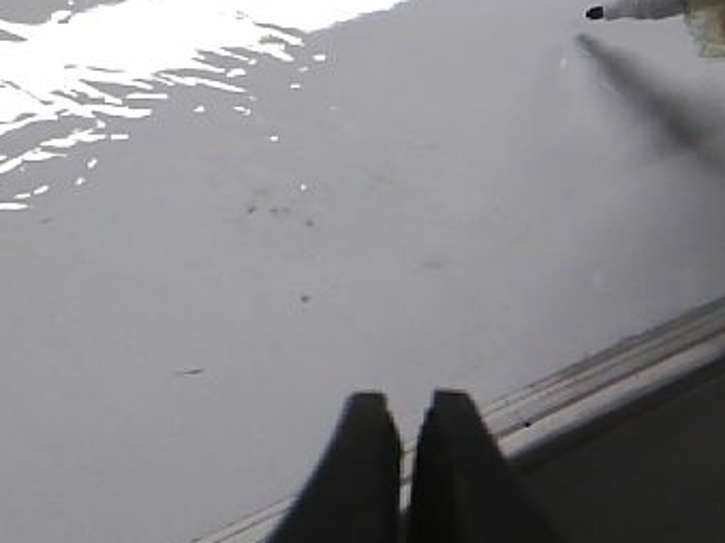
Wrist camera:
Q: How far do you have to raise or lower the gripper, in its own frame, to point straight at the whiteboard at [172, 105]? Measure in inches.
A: 1.1 down
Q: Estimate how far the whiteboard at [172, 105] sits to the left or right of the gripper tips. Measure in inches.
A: 2.8 to the left
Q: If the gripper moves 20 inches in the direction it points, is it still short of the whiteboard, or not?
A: no
